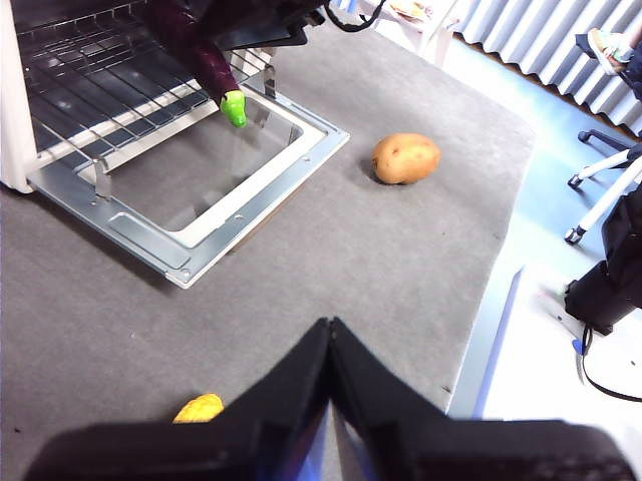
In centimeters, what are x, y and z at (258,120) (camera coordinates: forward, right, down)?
(57.9, -8.9, -15.3)

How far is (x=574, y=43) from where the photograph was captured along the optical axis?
9.170 ft

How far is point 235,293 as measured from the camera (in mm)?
409

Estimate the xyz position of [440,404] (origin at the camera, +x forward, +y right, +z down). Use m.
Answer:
(0.405, 0.099, 0.145)

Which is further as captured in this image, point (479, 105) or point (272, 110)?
point (479, 105)

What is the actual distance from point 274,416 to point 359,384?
1.9 cm

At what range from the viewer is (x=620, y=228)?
465 millimetres

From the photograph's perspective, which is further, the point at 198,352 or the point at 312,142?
the point at 312,142

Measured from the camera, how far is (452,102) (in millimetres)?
792

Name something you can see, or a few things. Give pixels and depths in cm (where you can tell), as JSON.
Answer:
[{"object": "potato", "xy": [405, 158], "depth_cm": 55.2}, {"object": "pale blue floor", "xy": [541, 171]}]

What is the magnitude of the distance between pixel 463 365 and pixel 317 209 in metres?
0.223

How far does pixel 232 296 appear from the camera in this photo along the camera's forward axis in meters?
0.406

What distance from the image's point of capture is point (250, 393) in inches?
3.46

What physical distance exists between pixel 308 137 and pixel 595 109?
3.070 metres

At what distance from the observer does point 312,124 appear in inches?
21.08

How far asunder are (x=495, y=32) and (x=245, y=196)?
308.7 cm

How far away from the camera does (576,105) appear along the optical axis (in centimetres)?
301.4

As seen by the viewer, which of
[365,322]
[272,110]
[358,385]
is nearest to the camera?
[358,385]
